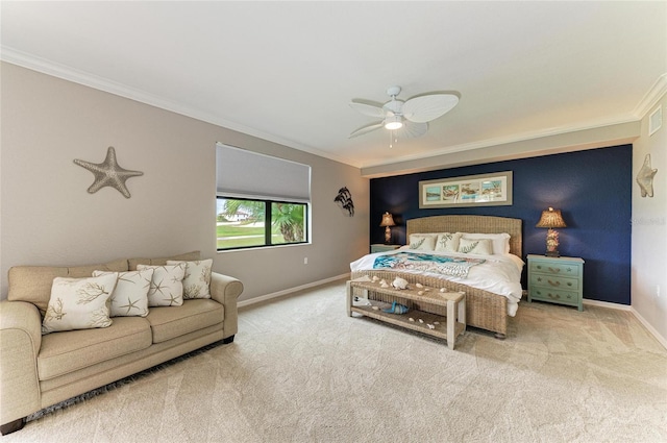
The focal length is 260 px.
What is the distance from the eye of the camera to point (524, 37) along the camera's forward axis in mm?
1913

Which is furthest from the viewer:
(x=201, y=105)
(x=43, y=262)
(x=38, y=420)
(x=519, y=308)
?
(x=519, y=308)

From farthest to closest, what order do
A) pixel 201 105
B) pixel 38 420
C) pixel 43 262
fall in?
pixel 201 105 > pixel 43 262 > pixel 38 420

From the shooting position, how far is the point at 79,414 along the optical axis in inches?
68.0

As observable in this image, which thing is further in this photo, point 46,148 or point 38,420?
point 46,148

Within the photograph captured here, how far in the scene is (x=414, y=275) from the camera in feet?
11.2

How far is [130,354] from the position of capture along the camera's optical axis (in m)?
2.04

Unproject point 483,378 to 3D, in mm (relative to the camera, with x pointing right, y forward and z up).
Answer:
(1189, 2086, -1251)

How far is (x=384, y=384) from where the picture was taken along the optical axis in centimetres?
204

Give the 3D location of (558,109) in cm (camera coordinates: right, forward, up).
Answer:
(269, 314, 134)

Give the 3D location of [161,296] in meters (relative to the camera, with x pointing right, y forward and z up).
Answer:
(-1.60, 2.44, -0.70)

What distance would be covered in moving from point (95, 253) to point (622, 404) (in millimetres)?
4455

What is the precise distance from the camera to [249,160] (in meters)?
3.94

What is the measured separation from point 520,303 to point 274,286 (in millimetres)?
3792

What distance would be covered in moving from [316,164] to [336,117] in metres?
1.65

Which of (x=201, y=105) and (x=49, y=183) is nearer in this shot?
(x=49, y=183)

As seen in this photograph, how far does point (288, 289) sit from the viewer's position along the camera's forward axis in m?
4.49

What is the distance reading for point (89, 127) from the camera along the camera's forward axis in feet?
8.34

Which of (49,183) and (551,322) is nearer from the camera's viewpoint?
(49,183)

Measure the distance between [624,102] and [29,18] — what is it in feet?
17.9

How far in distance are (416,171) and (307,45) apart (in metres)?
3.99

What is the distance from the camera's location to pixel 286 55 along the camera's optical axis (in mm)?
2150

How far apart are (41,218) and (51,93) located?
1122 millimetres
